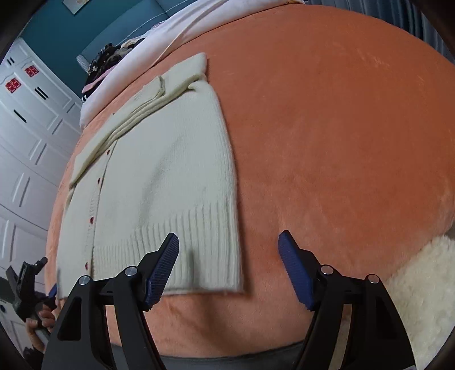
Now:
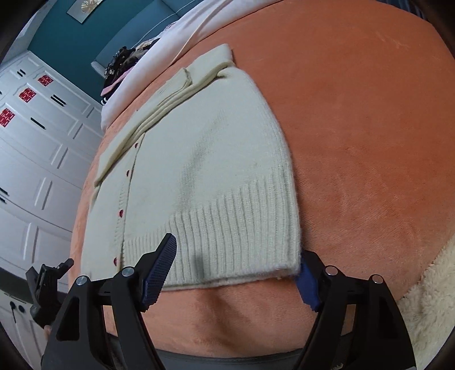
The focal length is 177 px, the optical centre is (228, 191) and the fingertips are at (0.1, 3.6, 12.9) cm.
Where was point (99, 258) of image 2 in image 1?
[73, 261]
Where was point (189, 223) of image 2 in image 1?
[147, 238]
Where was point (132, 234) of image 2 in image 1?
[101, 242]
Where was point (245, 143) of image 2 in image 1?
[197, 166]
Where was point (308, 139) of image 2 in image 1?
[257, 165]
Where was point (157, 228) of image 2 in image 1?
[121, 239]
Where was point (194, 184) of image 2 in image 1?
[152, 201]
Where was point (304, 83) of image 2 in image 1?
[267, 104]
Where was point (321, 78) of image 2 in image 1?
[285, 99]
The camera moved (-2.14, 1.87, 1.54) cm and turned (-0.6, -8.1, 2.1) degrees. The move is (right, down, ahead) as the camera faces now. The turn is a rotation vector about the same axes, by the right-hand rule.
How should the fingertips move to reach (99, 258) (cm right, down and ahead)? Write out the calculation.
Match in image 1: (73, 261)
Lens distortion: too large to triangulate
Depth ≈ 23.3 cm
Right of the camera ≈ -22.6 cm
Down from the camera ≈ 11.6 cm
From the fingertips = (right, down, depth) − fingertips = (-22.6, 11.6, 23.3) − (0.1, 3.6, 12.9) = (-22.7, 8.0, 10.4) cm
Would closing now pinch that exact spot? no
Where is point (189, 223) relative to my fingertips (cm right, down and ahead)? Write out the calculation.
Match in image 1: (147, 238)
Lens distortion: too large to triangulate
Depth ≈ 15.0 cm
Right of the camera = (x − centre x) × depth / focal length = (189 − 228) × 15.0 / 177 = -3.3 cm
Down from the camera = (y − centre y) × depth / focal length = (223 − 191) × 15.0 / 177 = 2.7 cm
From the fingertips = (right, down, depth) − fingertips = (-3.3, 2.7, 15.0) − (0.1, 3.6, 12.9) = (-3.4, -0.9, 2.1) cm
Would closing now pinch that exact spot? no
